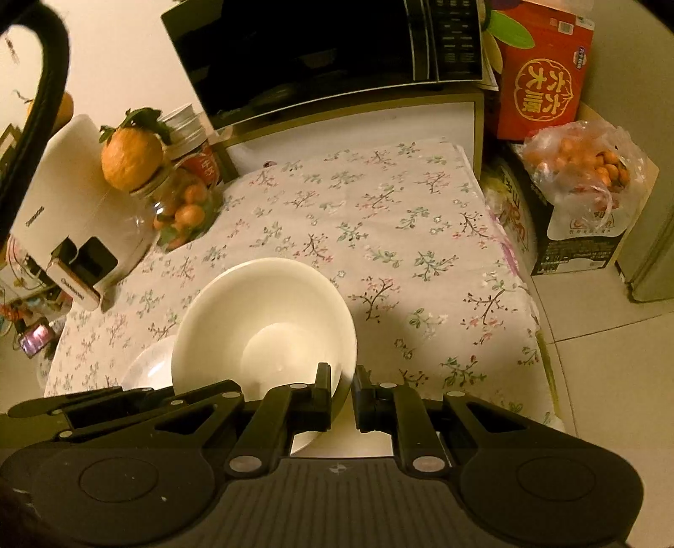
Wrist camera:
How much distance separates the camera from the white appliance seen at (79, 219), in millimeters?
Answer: Roughly 358 millimeters.
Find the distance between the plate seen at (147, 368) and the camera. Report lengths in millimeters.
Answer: 308 millimeters from the camera.
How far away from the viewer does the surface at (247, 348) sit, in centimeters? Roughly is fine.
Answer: Maybe 19 centimeters.
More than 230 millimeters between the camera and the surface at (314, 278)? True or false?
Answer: false
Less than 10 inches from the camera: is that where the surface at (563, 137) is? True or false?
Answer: false
